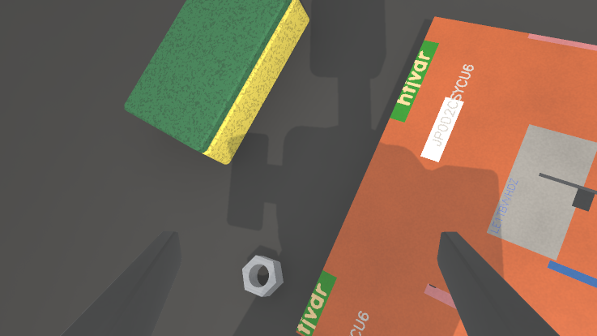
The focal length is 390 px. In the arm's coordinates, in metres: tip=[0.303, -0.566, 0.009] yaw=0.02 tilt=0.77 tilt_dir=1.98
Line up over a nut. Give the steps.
Nut: at (253, 276)
Going straight down, the gripper lands at: (356, 256)
Offset right in the image ≈ -0.053 m
Offset up in the image ≈ -0.008 m
Image right, in the arm's axes = (cos(yaw), sin(yaw)) = (cos(0.02), sin(0.02)) = (1.000, 0.020)
Image up, in the arm's axes = (-sin(yaw), cos(yaw)) = (-0.020, 1.000)
Move = offset right × image right + offset up × image up = -0.053 × (1.000, 0.020) + (-0.008) × (-0.020, 1.000) = (-0.053, -0.009) m
New position = tip + move = (0.303, -0.566) + (-0.053, -0.009) = (0.250, -0.575) m
Length of the move = √((-0.053)² + (-0.009)²) = 0.054 m
Already lined up (within 0.02 m)? 0.054 ≥ 0.02, so no
